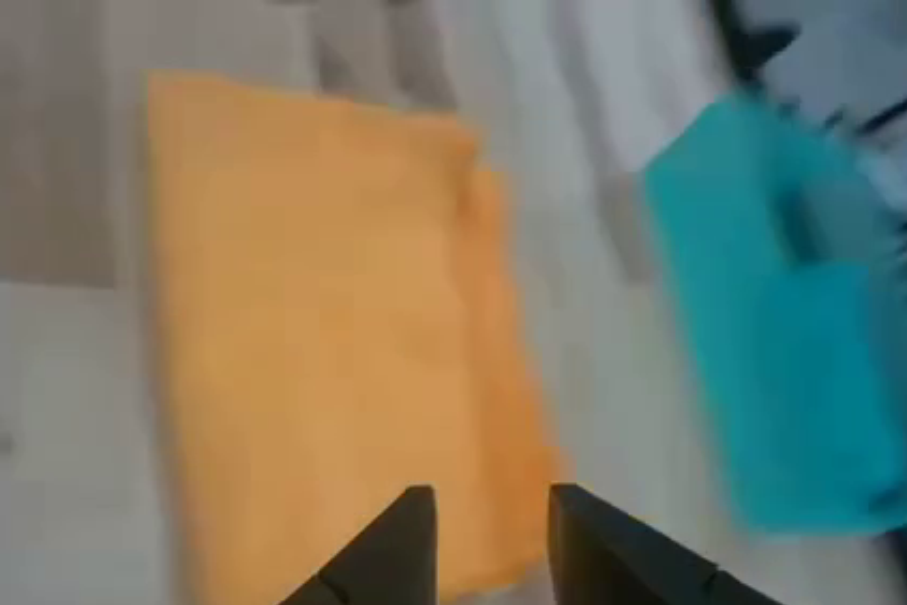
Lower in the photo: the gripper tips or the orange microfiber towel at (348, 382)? In the photo, the gripper tips appear lower than the orange microfiber towel at (348, 382).
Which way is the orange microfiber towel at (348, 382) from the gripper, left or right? Left, no doubt.
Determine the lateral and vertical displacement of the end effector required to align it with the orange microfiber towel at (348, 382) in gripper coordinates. It's 39 mm left and 34 mm down in the gripper's frame.
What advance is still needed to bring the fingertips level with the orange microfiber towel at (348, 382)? That'd be 150 mm.
